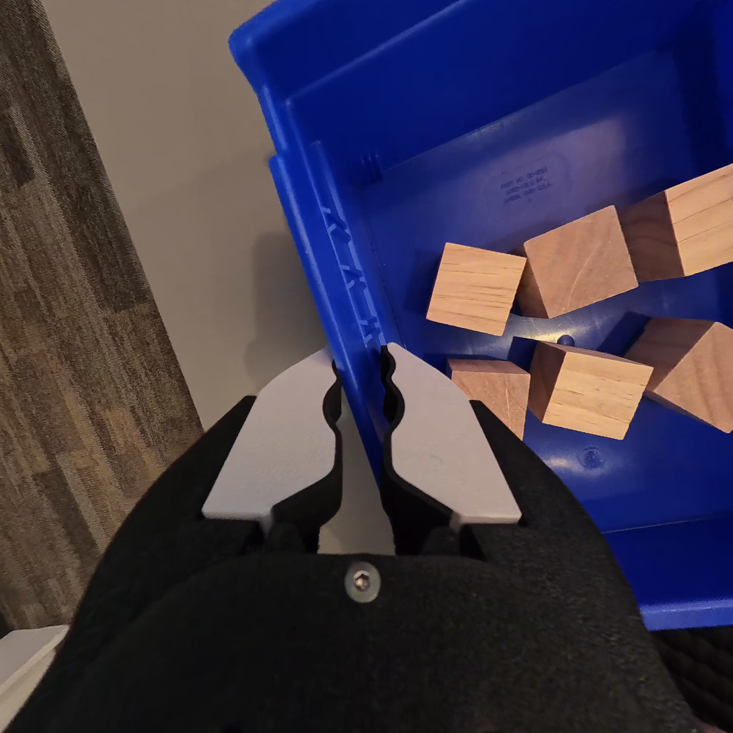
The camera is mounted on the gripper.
Could you estimate how far pixel [570, 294] is from the camera (centimetres)?
Answer: Somewhere near 14.3 cm.
For the log: distance between pixel [570, 294] and pixel [466, 219] (centimetres)?
Answer: Around 7.4 cm, point to point.
camera to pixel [154, 254] distance pls
Answer in centimetres.
Answer: It's about 22.2 cm away.
10 cm: is pixel [722, 726] farther than that from the camera?
Answer: Yes.
How long would a straight line from pixel [23, 452] to pixel [722, 726] be (centimetres)?
Answer: Roughly 202.7 cm.
What is the distance between the camera and pixel [466, 219] (centimetres)?
Answer: 18.1 cm, roughly.
Along the viewing direction, how far away is pixel [351, 244] (centimetres)?
Answer: It's about 14.7 cm away.
